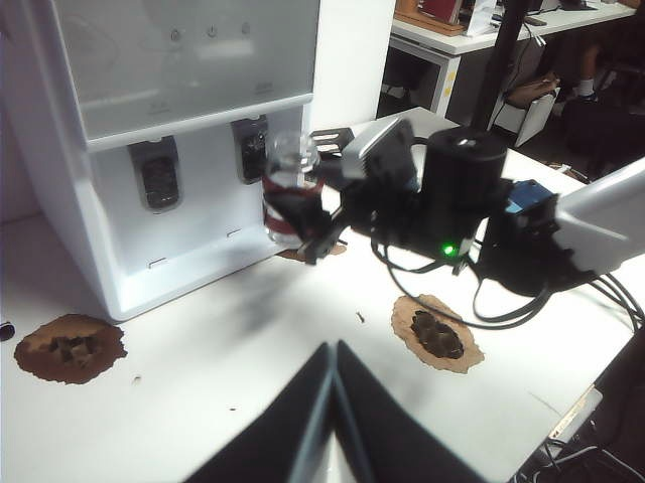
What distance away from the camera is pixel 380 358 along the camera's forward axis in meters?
0.496

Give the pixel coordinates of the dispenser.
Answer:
(151, 253)

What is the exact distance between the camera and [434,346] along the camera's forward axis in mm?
515

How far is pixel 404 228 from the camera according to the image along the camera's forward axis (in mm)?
380

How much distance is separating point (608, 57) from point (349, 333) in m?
2.978

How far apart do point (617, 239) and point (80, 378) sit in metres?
0.477

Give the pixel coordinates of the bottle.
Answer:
(290, 186)

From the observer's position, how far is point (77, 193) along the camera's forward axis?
0.397m

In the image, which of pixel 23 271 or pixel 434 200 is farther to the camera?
pixel 23 271

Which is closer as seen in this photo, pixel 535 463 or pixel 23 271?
pixel 23 271

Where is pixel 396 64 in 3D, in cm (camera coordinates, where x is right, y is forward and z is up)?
(26.3, 185.7, 72.4)

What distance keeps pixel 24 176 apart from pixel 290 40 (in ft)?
1.359

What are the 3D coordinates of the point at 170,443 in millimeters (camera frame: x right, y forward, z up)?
(-142, 407, -178)

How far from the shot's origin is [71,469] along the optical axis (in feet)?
1.258

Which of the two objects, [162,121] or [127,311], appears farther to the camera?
[127,311]

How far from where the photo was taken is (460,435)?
1.436 feet

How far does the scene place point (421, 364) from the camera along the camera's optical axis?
1.623ft

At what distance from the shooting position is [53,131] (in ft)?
1.231

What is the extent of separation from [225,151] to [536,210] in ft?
1.059
